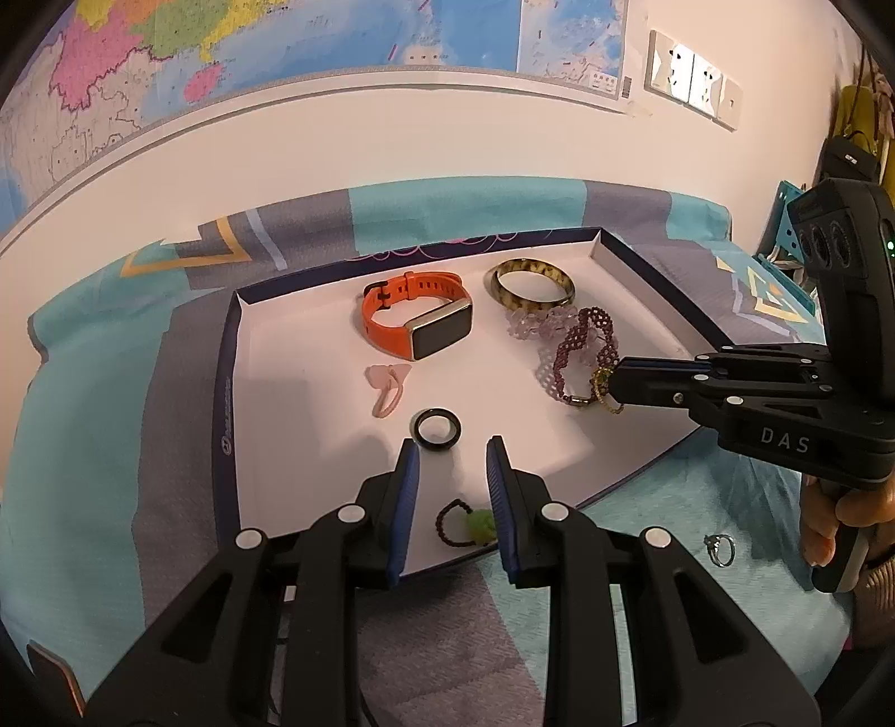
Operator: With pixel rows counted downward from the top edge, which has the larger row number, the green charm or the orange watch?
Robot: the green charm
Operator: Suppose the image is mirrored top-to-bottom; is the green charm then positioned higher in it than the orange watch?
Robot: yes
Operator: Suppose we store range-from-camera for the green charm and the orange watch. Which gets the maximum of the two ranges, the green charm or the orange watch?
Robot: the orange watch
